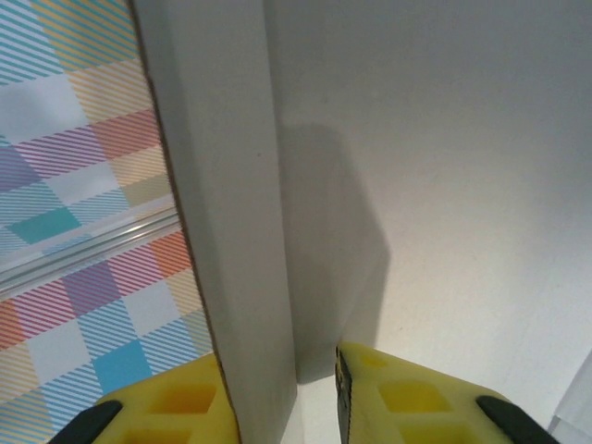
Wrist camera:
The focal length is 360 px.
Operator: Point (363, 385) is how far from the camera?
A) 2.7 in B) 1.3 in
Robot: A) 2.7 in
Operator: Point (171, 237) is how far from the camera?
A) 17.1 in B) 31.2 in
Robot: B) 31.2 in
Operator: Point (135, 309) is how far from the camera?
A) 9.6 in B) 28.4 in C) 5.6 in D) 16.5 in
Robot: B) 28.4 in
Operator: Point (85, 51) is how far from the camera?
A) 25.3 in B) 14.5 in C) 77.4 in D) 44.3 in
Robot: B) 14.5 in
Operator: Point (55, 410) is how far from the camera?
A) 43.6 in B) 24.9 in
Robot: B) 24.9 in
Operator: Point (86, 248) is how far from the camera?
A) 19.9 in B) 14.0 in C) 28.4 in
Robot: C) 28.4 in
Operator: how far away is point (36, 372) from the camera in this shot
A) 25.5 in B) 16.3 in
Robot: A) 25.5 in
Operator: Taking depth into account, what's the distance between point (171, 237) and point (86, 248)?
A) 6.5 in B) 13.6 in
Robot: A) 6.5 in
